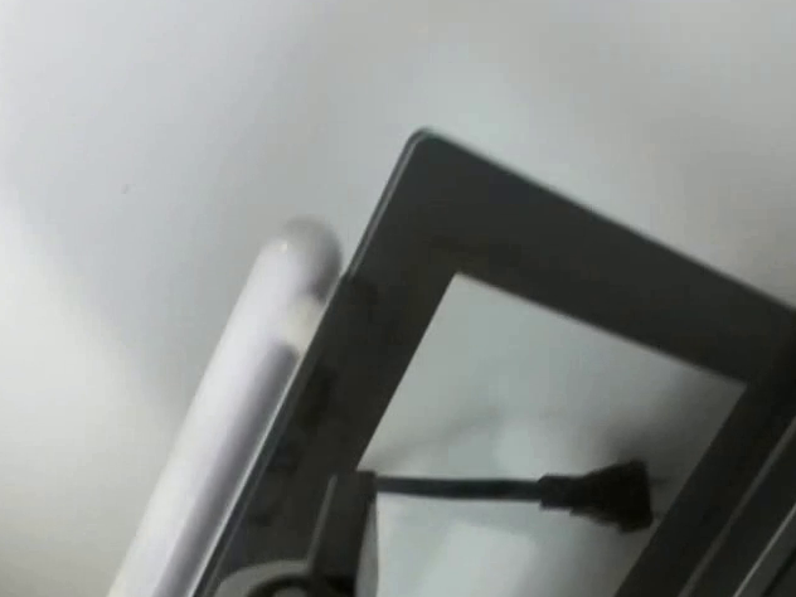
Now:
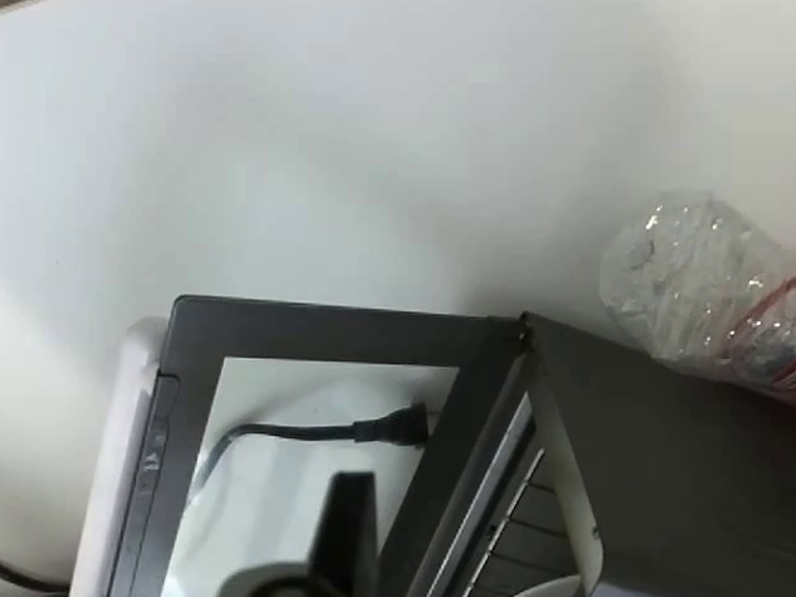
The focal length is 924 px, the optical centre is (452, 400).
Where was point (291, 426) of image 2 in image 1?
[426, 487]
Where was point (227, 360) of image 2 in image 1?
[454, 284]
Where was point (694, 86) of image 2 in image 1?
out of view
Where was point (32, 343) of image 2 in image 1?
[54, 318]
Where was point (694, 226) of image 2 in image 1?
out of view
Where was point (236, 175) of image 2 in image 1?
[431, 71]
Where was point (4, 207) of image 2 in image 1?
[62, 88]
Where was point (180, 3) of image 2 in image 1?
out of view
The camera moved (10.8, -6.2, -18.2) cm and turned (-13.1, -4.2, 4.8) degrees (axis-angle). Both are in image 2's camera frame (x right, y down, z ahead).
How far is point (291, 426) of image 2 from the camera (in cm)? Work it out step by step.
Match in image 1: (426, 487)
Lens distortion: small
Corrected for the turn = (426, 487) rotated by (13.1, 4.2, -4.8) degrees = (493, 274)
Shift in x = 493 - 291 = 202 px
Pixels from centre = 493 - 452 = 41 px
Depth = (focal length × move right - pixels from centre × move ahead) / shift = (924 × 10.8 - 41 × (-18.2)) / 202 = (9979.2 - (-746.2)) / 202 = 10725.4 / 202 = 53.1 cm
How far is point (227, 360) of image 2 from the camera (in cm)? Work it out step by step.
Match in image 1: (454, 284)
Lens distortion: small
Corrected for the turn = (454, 284) rotated by (13.1, 4.2, -4.8) degrees = (505, 56)
Shift in y = 56 - 360 = -304 px
Pixels from centre = 56 - 400 = -344 px
Depth = (focal length × move down - pixels from centre × move ahead) / shift = (924 × (-6.2) - (-344) × (-18.2)) / (-304) = (-5728.8 - 6260.8) / (-304) = -11989.6 / (-304) = 39.4 cm
